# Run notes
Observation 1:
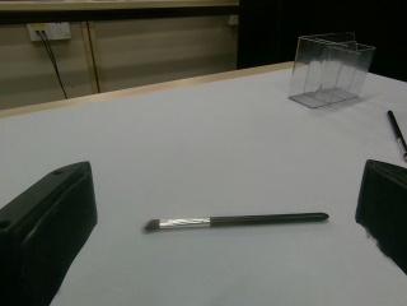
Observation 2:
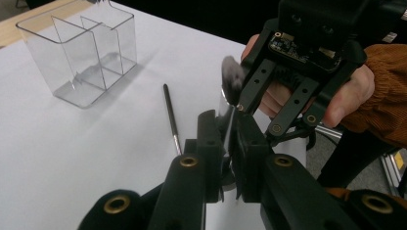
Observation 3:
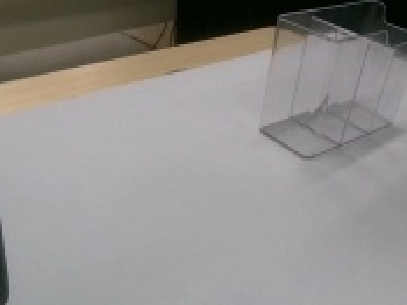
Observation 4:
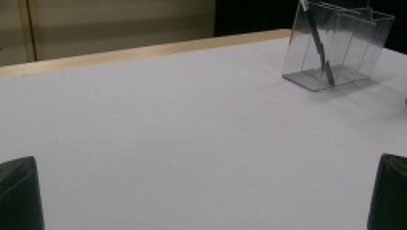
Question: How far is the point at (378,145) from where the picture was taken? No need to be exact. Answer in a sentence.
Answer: Its depth is about 36 cm.

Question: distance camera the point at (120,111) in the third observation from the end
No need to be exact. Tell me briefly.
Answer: Roughly 30 cm.

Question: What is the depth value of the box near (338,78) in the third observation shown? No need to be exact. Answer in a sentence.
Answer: That's 38 cm.

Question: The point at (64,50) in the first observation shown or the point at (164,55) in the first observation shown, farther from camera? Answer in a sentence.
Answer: The point at (164,55) in the first observation shown is more distant.

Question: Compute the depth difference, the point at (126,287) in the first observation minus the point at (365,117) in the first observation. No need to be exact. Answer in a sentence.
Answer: I'd say -24 cm.

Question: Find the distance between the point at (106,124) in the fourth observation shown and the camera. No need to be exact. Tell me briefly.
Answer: Around 33 cm.

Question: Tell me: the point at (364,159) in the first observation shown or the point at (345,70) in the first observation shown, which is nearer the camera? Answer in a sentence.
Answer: The point at (364,159) in the first observation shown is nearer.

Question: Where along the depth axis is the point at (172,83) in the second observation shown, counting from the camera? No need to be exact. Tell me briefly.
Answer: 35 cm.

